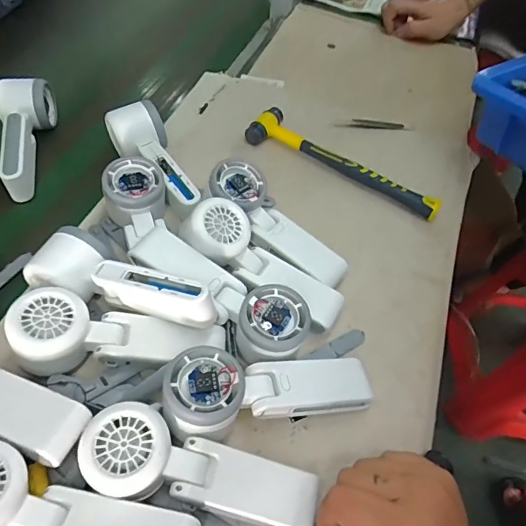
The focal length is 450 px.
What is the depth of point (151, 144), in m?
0.460
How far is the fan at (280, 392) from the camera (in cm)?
35.2
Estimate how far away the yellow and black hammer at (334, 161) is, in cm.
54.0
